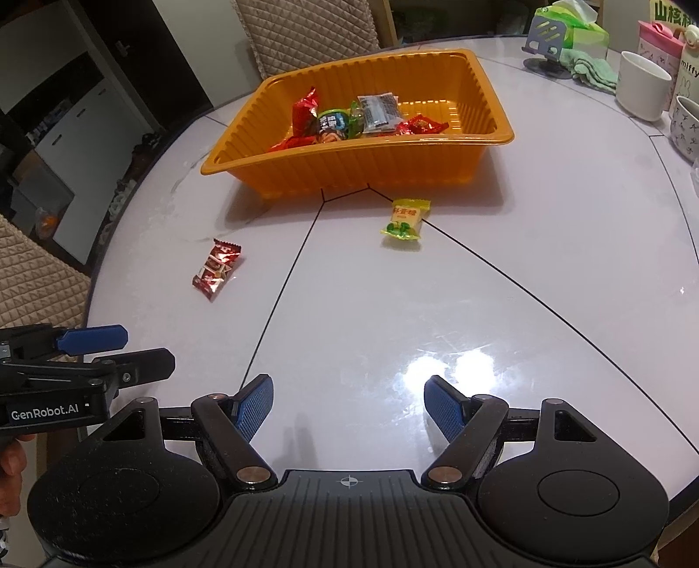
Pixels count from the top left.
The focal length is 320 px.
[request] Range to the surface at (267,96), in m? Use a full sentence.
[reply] The camera sees the surface at (267,96) at a depth of 0.353m.
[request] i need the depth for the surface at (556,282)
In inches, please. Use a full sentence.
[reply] Relative to the camera, the surface at (556,282) sits at a depth of 8.3in.
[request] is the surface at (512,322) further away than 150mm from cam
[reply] Yes
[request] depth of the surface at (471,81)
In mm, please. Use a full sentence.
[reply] The z-distance from the camera to the surface at (471,81) is 268mm.
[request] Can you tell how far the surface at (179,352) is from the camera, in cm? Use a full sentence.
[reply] Measured from the camera, the surface at (179,352) is 26.6cm away.
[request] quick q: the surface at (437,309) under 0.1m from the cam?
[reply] No
